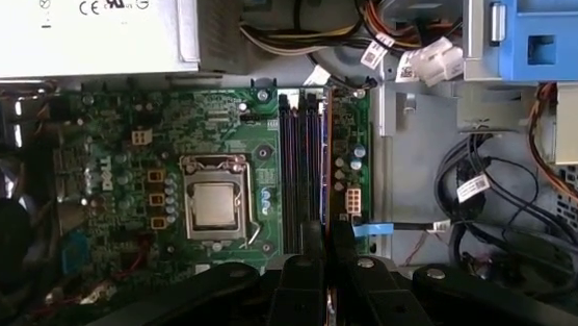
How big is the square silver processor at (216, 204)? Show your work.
Real size ~ 6.6 cm
Edges: (214, 155), (219, 239)
Size in pixels = sqrt((219 - 214)**2 + (239 - 155)**2) = 84 px
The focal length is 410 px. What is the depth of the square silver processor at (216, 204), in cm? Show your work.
Depth = focal length * real size / size in pixels = 410 * 6.6 / 84 = 32.2 cm
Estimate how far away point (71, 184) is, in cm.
31.8
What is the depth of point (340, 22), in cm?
31.1
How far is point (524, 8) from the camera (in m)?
0.155
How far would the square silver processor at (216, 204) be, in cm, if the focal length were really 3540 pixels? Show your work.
Depth = focal length * real size / size in pixels = 3540 * 6.6 / 84 = 278.1 cm
